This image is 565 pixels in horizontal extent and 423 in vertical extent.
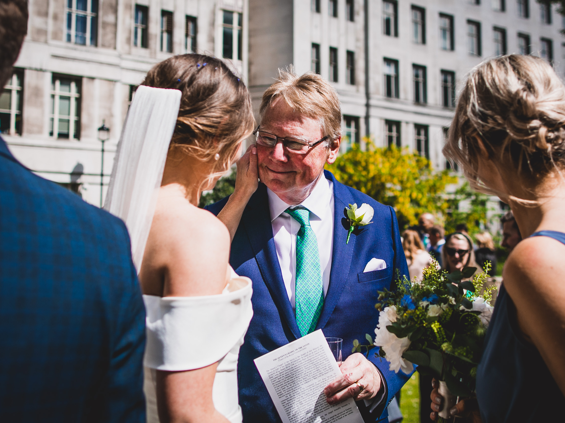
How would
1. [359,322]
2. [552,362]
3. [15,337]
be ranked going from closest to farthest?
[15,337] < [552,362] < [359,322]

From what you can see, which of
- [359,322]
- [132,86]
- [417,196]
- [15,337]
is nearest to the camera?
[15,337]

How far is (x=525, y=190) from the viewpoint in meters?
1.49

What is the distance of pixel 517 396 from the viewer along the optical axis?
1.39 metres

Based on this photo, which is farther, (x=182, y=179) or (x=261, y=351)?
(x=261, y=351)

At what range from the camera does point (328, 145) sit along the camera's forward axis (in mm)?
2871

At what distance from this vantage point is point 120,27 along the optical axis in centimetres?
1879

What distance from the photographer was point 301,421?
201 cm

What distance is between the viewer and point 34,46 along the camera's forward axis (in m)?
17.1

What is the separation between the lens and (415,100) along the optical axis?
25.9m

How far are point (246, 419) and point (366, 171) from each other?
1348 centimetres

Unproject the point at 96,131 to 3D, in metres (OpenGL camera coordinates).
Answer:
(-7.62, 3.29, -17.96)

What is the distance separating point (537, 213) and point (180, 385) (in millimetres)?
1313

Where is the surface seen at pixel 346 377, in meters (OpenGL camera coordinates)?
(0.30, -0.80, -2.08)

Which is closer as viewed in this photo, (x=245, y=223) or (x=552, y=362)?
(x=552, y=362)

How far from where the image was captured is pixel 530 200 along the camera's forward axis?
1.49 metres

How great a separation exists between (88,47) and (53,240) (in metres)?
19.9

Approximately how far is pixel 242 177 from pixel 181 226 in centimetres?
121

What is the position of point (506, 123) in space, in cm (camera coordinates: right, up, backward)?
(76, 30, -147)

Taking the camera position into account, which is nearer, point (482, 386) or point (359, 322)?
point (482, 386)

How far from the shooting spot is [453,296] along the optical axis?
1890 mm

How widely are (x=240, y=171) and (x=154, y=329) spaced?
1410 mm

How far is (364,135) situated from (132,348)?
924 inches
